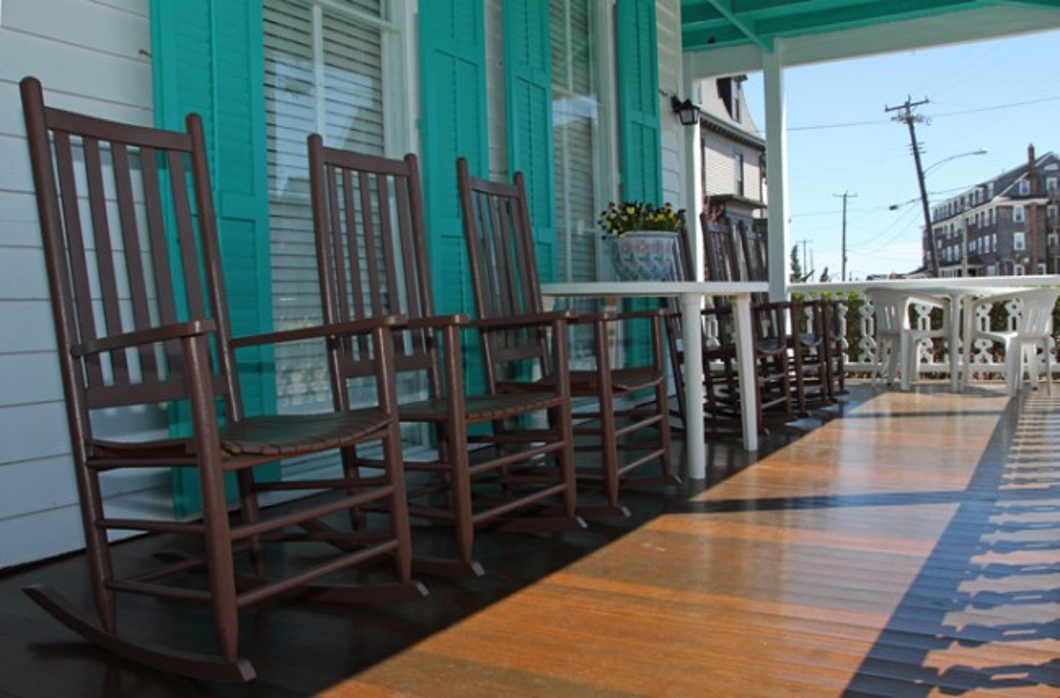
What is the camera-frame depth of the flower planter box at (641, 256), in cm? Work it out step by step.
Opposite edges: (613, 255), (678, 255)
Real size across the view ≈ 27.9 cm
Apparent size = 678 - 613 = 65 px
Focal length ≈ 930 px
Depth = focal length · real size / apparent size = 930 · 27.9 / 65 = 399.2 cm
